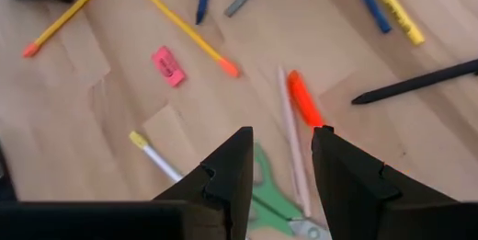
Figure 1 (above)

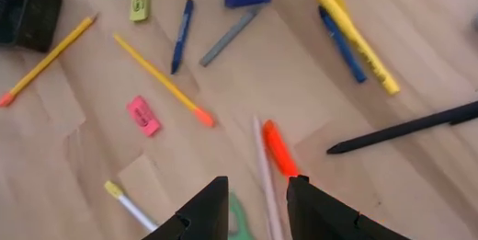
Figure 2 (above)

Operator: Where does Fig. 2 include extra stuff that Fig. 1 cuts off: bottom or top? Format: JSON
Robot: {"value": "top"}
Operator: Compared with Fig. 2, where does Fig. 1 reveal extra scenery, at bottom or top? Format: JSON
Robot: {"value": "bottom"}
